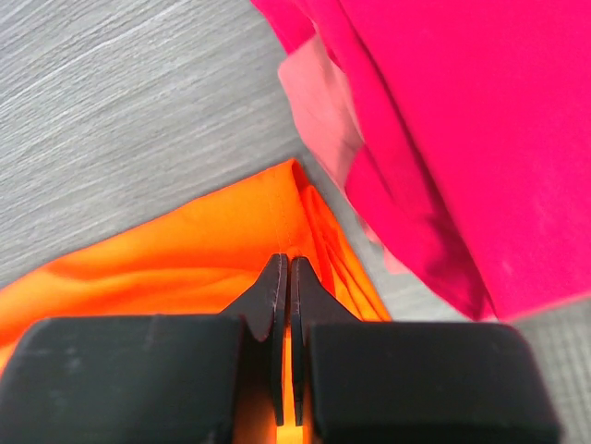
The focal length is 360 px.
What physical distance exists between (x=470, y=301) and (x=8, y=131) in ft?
0.975

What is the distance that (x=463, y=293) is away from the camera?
0.140 metres

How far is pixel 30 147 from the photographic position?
0.793ft

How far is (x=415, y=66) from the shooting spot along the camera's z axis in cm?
11.0

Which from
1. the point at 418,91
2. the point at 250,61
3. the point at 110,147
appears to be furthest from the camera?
the point at 110,147

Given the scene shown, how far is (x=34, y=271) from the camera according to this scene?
250 mm

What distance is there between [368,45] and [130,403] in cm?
11.4

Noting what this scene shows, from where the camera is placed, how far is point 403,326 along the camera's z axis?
1.37 inches

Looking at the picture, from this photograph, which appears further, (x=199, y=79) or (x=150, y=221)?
(x=150, y=221)

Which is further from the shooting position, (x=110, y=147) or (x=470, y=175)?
(x=110, y=147)

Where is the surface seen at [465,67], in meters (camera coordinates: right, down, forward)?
(0.051, -0.046, 0.107)

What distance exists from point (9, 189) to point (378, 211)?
0.256 metres

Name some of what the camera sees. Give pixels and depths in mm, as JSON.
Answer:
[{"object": "orange t-shirt", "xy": [166, 268], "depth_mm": 225}, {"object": "magenta t-shirt", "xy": [462, 139], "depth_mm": 111}]

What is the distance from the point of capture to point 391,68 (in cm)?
11.2

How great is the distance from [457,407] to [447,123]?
0.099m

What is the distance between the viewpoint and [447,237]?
0.144 meters

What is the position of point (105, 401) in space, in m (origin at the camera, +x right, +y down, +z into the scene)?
(-0.016, 0.015, 0.030)

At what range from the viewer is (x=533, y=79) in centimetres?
10.4
